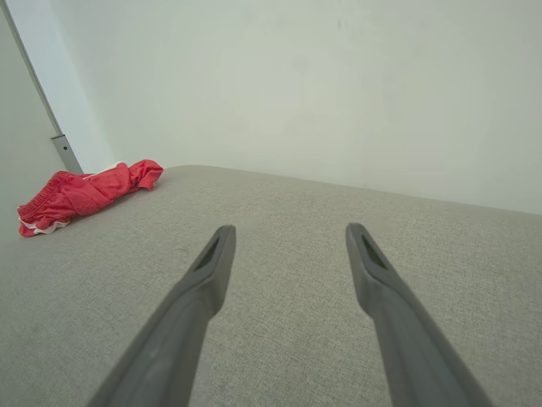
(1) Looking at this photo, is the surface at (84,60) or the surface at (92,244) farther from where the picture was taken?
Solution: the surface at (84,60)
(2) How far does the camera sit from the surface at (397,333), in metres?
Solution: 0.063 meters
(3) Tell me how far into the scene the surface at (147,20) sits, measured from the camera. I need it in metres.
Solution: 0.729 meters
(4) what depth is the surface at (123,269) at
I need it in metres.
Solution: 0.319 meters
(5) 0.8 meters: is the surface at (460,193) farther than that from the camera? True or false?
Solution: false
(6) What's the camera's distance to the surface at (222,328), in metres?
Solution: 0.231 meters
